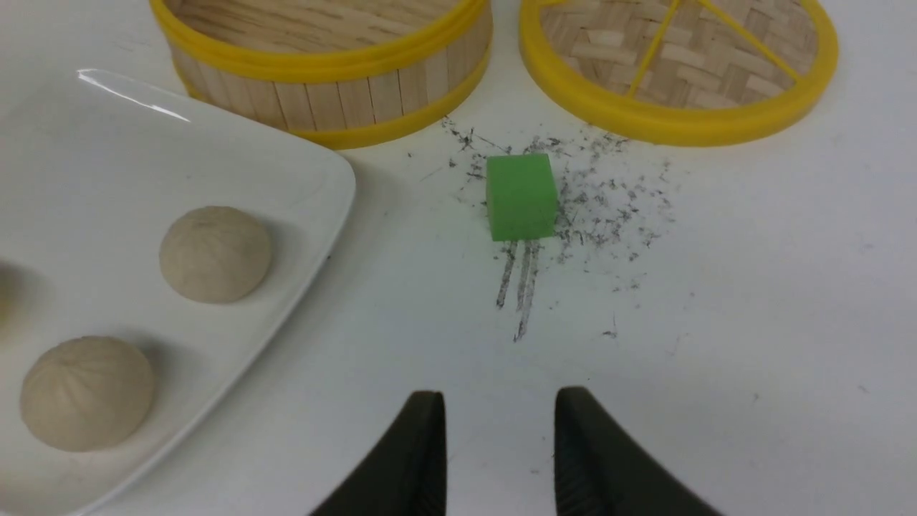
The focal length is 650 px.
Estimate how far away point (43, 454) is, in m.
0.289
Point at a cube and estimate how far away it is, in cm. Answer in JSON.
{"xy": [520, 178], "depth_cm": 34.9}
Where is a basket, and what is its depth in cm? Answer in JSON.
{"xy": [345, 70], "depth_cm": 36.6}
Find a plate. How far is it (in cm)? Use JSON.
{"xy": [125, 155], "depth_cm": 40.0}
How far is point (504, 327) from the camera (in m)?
0.335
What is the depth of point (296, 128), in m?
0.397
